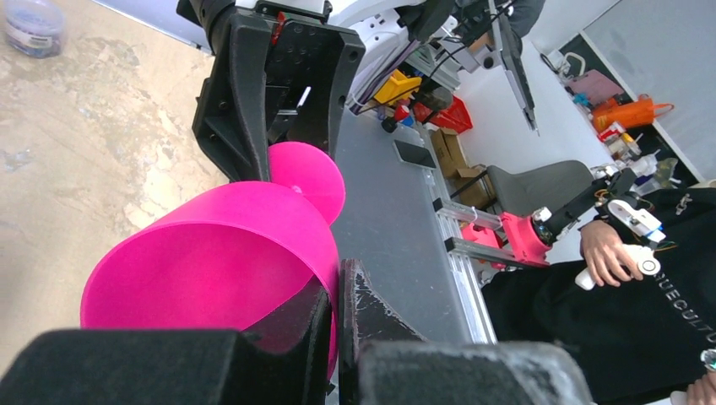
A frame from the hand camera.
Comparing the spot at (292, 339) with the spot at (224, 284), the object at greater depth is the spot at (224, 284).
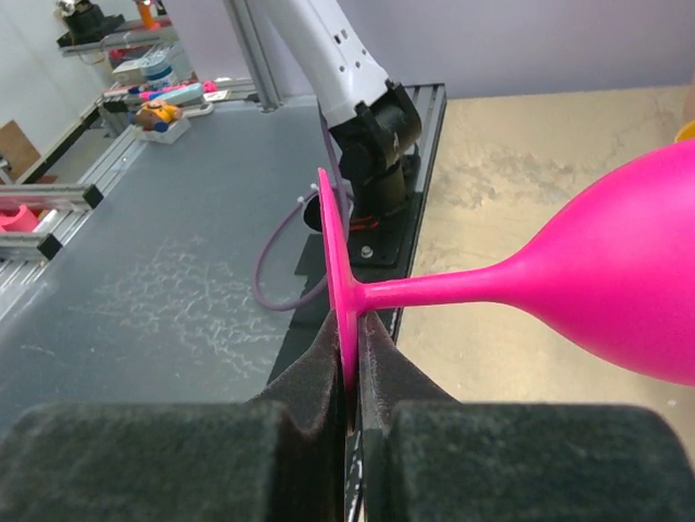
Comparing the spot at (465, 330) with the spot at (163, 320), the object at greater depth is the spot at (163, 320).
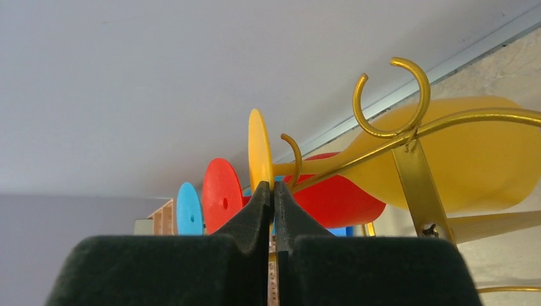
Comparing the spot at (128, 23) with the spot at (449, 87), the object at greater depth is the spot at (449, 87).
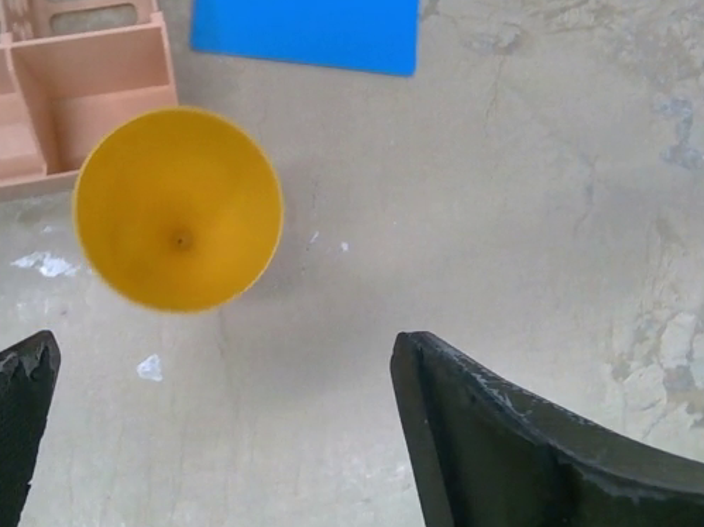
Comparing the spot at (570, 144) with the spot at (574, 485), the object at greater depth is the spot at (570, 144).
